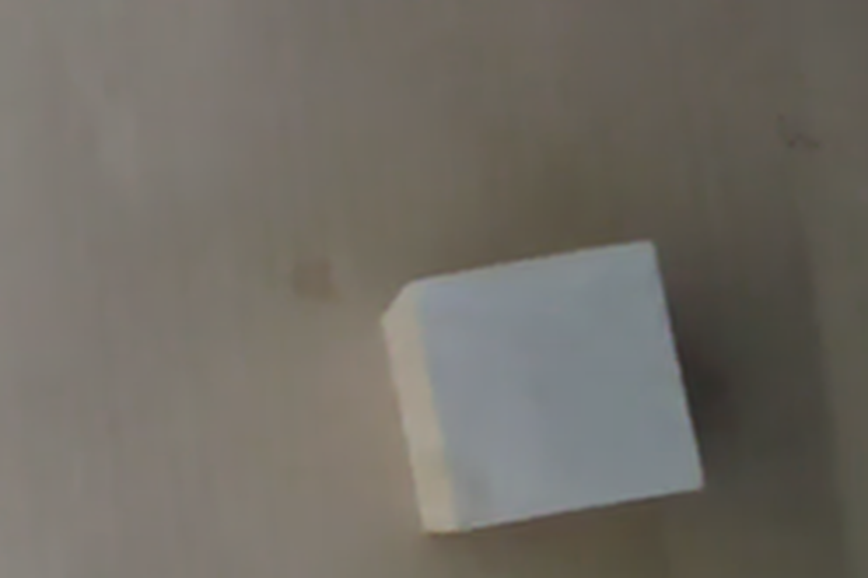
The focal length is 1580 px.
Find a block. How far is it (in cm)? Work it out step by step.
Position in the image: (533, 355)
Edge pixels: (518, 265), (562, 510)
Size in pixels = sqrt((562 - 518)**2 + (510 - 265)**2) = 249 px
True size ~ 5.8 cm
Depth = focal length * true size / size in pixels = 1580 * 5.8 / 249 = 36.8 cm
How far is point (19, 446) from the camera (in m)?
0.43
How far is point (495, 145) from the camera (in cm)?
43.7
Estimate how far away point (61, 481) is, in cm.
42.9
